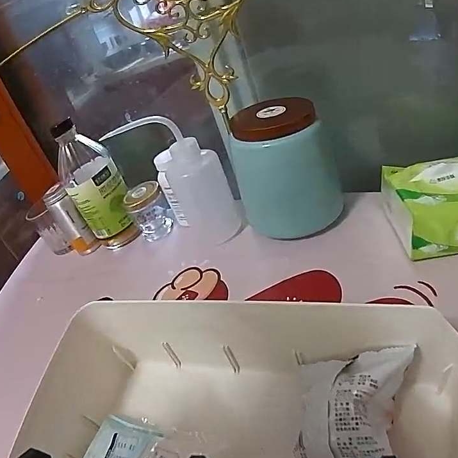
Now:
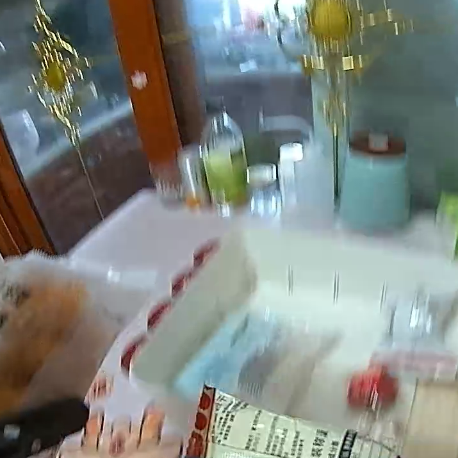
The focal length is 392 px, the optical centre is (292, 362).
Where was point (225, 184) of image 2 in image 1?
[102, 218]
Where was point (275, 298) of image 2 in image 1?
[158, 387]
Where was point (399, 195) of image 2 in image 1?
[319, 182]
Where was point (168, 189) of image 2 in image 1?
[54, 235]
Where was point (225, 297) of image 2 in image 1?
[95, 400]
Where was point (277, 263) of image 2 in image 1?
[148, 339]
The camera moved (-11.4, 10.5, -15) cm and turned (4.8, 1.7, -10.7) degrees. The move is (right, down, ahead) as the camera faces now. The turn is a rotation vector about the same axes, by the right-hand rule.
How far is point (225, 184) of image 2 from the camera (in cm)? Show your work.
In image 1: (102, 218)
Lens distortion: too large to triangulate
Depth ≈ 60.5 cm
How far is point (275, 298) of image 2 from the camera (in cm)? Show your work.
In image 1: (158, 387)
Lens distortion: too large to triangulate
Depth ≈ 49.2 cm
